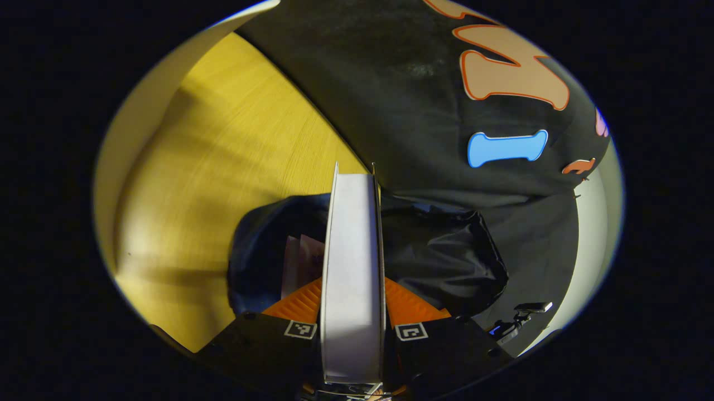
Let me know whether the spot at pixel (237, 191) is farther from the camera than 20 in. Answer yes or no.
no
Which one is less deep in the scene, the book at (352, 262) or the spot at pixel (254, 126)?
the book at (352, 262)
Who's farther from the camera here, the spot at pixel (482, 167) or the spot at pixel (428, 326)?
the spot at pixel (482, 167)
What's the depth of the spot at pixel (253, 122) in this frame? No need to be exact.
approximately 9 in
